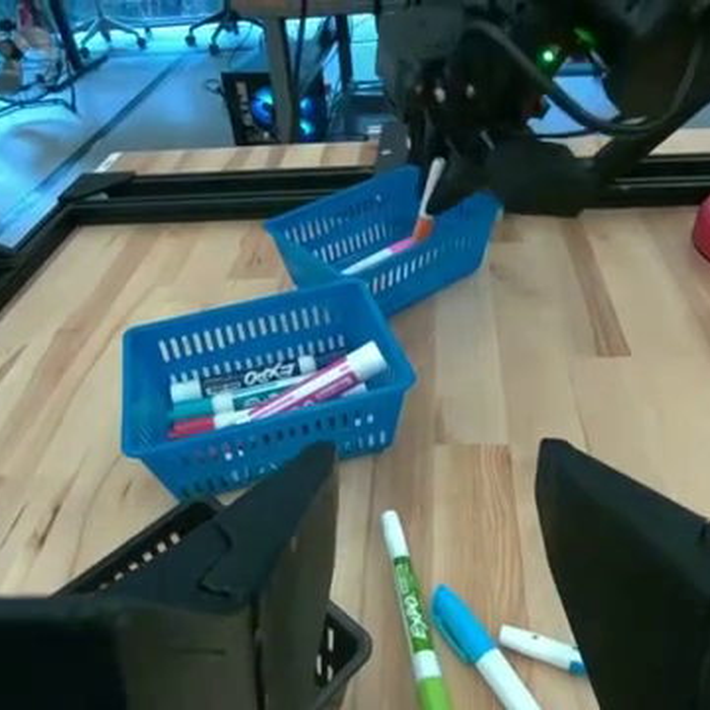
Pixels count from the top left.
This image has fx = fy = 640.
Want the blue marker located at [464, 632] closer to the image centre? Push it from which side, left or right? Right.
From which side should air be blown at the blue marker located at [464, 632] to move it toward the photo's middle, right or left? Right.
